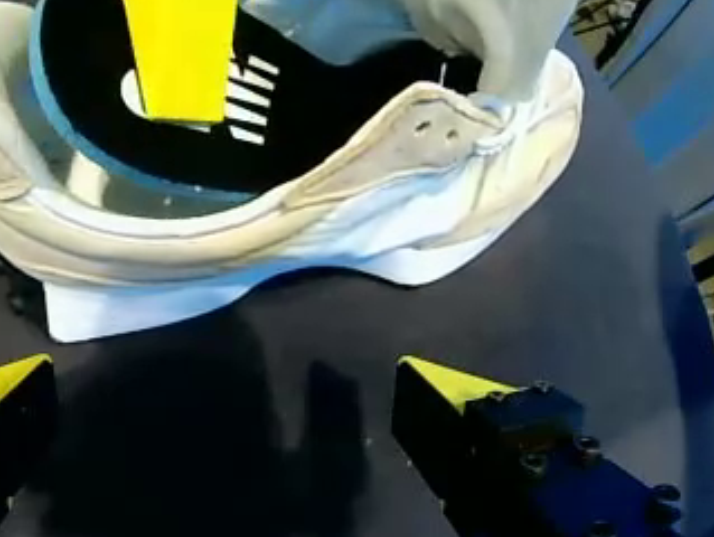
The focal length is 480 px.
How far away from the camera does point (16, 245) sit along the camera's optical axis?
0.10 metres

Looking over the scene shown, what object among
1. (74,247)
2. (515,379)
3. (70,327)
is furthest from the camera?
(515,379)

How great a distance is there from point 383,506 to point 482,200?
0.427 ft

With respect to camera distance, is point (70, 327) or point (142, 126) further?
point (70, 327)

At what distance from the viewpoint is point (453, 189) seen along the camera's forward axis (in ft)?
0.54

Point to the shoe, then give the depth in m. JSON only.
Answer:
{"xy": [256, 200], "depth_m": 0.111}

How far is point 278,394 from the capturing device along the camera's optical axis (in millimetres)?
185

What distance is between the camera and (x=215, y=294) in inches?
6.83

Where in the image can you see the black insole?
(301, 97)

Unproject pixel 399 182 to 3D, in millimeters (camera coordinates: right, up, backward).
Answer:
(12, 22, -124)

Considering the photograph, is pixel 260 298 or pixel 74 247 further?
pixel 260 298

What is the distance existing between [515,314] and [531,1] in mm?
167

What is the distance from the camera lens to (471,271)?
23.2 centimetres

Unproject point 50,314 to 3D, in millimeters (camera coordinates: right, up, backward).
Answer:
(-108, -21, -144)

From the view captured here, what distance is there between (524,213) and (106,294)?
21.4 cm

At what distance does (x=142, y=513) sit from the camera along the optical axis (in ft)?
0.50

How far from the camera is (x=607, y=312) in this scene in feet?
0.84

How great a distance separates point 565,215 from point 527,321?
0.243 feet

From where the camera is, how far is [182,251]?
10.9cm
